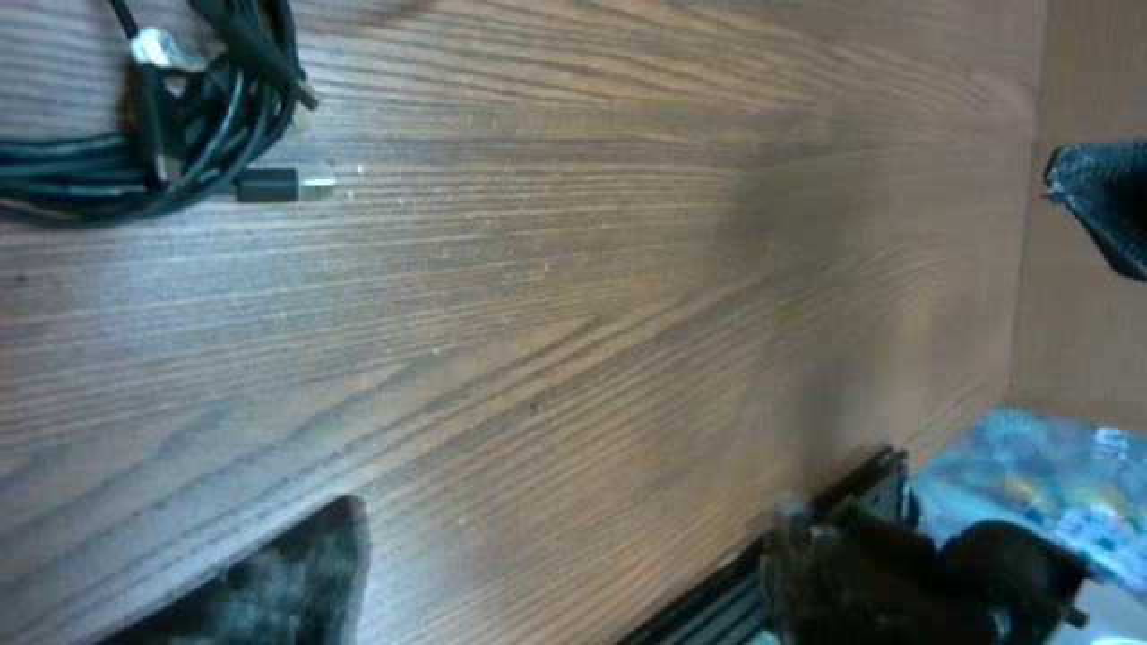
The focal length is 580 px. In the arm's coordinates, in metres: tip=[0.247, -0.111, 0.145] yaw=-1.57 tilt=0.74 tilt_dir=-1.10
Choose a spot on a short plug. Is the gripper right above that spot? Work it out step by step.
Short plug: pixel (284, 183)
Where the gripper would land: (302, 364)
Offset right in the image ≈ -0.005 m
Offset up in the image ≈ 0.065 m
Image right, in the arm's axes = (cos(yaw), sin(yaw)) = (cos(-1.57), sin(-1.57)) = (0.001, -1.000)
Image up, in the arm's axes = (-sin(yaw), cos(yaw)) = (1.000, 0.001)
Move = offset right × image right + offset up × image up = -0.005 × (0.001, -1.000) + 0.065 × (1.000, 0.001) = (0.065, 0.005) m
Target = tip + move = (0.247, -0.111) + (0.065, 0.005) = (0.312, -0.106) m
Length of the move = √(0.065² + 0.005²) = 0.065 m
Lined up (within 0.02 m)? 0.065 ≥ 0.02, so no
